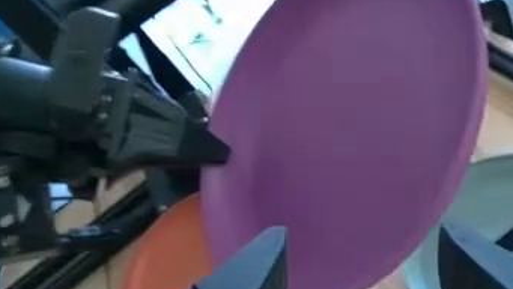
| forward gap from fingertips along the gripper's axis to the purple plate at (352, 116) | 15.0 cm |
